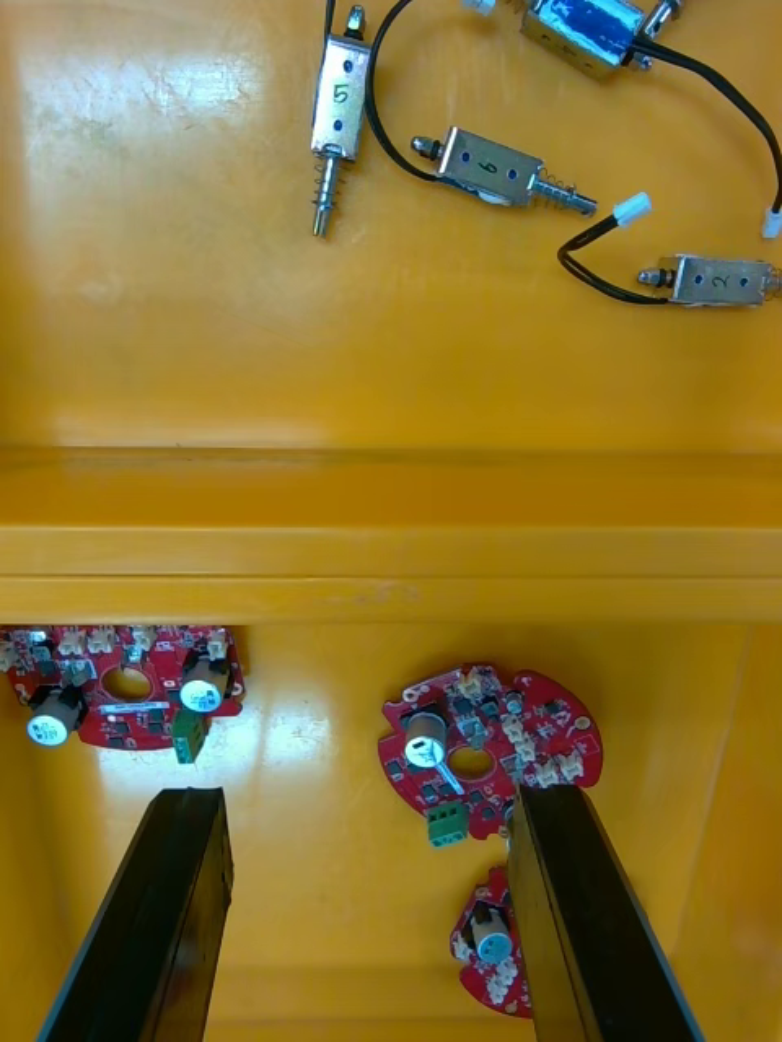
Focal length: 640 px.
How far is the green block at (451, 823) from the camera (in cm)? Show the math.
Real span: about 1.7 cm
Endpoints: (429, 826), (468, 822)
Span in pixels = sqrt((468 - 429)^2 + (826 - 822)^2) = 39 px
Depth = focal length * real span / span in pixels = 640 * 1.7 / 39 = 27.9 cm
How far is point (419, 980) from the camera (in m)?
0.322
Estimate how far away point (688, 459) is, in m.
0.232
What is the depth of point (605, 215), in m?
0.208
